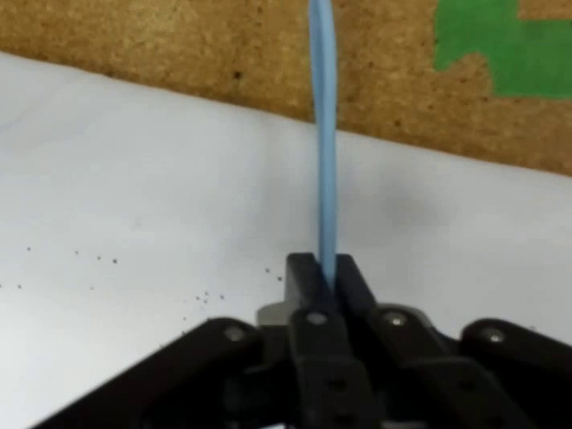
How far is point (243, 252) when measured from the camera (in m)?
0.192

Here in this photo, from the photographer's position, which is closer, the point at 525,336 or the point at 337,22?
the point at 525,336

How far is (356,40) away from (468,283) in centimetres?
8.3

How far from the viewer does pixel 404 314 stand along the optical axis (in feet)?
0.437

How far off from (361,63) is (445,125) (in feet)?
0.106

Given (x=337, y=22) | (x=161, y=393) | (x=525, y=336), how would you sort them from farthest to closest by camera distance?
(x=337, y=22)
(x=525, y=336)
(x=161, y=393)

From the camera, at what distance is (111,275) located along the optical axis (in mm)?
194

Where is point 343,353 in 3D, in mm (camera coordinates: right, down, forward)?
(10, 26, 112)

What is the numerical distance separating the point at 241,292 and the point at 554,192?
0.331 feet

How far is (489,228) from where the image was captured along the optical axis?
0.624 ft

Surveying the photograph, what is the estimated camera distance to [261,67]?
7.42 inches

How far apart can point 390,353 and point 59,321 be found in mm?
126

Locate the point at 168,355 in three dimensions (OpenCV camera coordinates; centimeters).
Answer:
(-2.2, 2.7, 11.0)

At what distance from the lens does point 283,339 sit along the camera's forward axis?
128 millimetres

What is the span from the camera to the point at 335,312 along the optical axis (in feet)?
0.433

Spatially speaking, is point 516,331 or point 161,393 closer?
point 161,393

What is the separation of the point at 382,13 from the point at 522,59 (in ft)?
0.144

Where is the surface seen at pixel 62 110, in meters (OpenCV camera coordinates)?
(-0.074, -0.034, 0.188)

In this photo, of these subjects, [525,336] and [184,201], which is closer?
[525,336]

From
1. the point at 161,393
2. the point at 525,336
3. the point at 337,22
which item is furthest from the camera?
the point at 337,22

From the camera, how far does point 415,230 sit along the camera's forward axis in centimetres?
19.0

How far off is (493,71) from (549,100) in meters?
0.019

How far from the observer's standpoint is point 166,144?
0.618 feet
